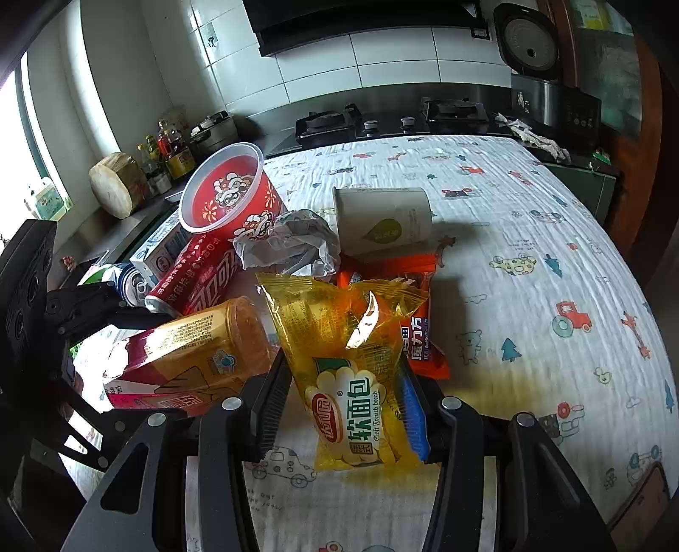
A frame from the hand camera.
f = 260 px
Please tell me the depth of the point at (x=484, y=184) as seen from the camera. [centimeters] Maybe 30.2 cm.
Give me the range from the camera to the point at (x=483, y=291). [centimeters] Depth: 19.0 cm.
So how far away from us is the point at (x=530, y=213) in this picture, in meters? I'd say 0.240 m.
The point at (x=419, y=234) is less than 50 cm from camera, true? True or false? true
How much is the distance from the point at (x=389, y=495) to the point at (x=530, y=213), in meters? Approximately 0.315 m.
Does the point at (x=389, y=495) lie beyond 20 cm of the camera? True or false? false
